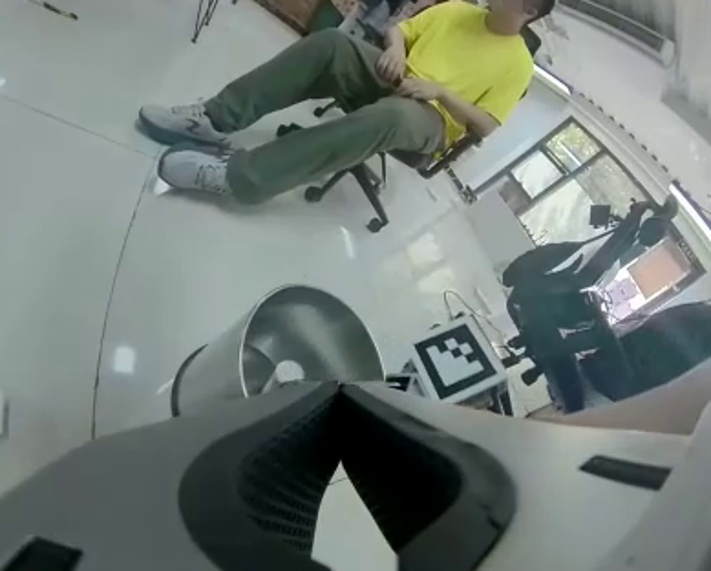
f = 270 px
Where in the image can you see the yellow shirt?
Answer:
(463,66)
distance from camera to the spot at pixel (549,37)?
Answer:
260.8cm.
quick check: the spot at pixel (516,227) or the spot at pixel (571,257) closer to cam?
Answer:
The spot at pixel (571,257).
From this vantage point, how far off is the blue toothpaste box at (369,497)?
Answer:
Not in this picture.
